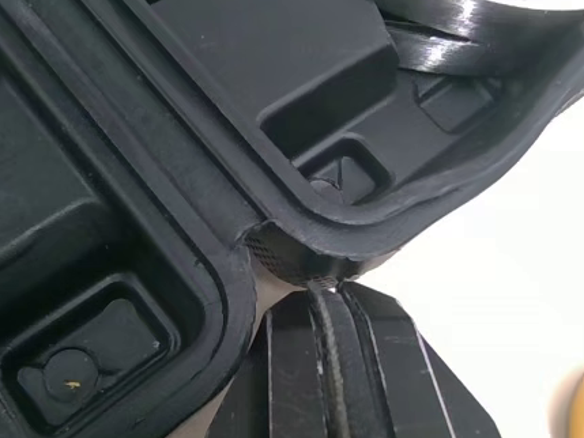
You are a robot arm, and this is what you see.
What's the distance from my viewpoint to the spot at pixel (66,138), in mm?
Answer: 94
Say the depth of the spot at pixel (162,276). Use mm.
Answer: 91
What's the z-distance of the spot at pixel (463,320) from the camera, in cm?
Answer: 12.4
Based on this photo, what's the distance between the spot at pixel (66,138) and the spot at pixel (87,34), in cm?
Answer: 2.2
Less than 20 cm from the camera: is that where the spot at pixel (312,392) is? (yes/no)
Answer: Yes
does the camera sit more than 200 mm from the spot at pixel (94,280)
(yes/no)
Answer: No
